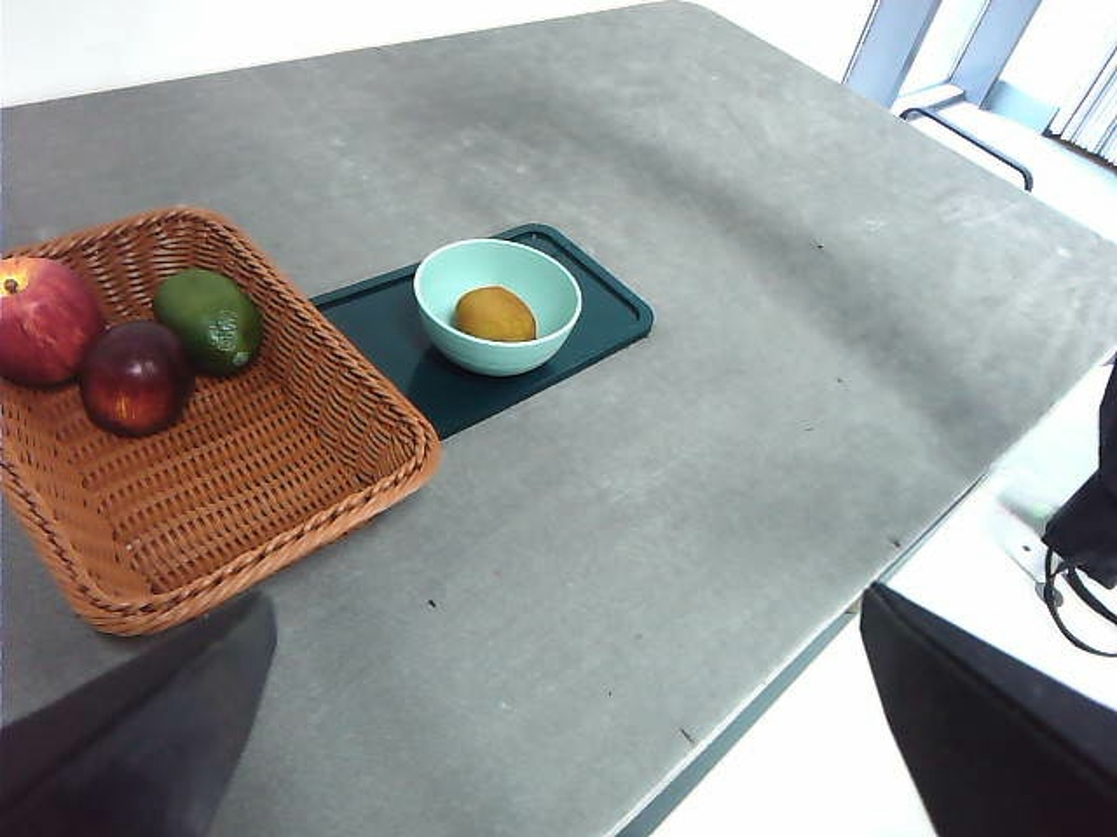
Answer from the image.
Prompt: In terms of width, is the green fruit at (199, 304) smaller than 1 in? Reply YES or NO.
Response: NO

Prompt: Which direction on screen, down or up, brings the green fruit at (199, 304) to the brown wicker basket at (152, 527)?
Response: down

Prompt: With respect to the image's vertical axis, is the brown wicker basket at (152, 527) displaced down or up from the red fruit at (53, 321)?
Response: down

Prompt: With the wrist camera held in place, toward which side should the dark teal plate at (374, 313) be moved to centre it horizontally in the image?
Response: right

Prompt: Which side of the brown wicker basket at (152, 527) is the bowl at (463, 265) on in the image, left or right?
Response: right

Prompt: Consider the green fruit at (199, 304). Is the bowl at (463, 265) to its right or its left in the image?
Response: right

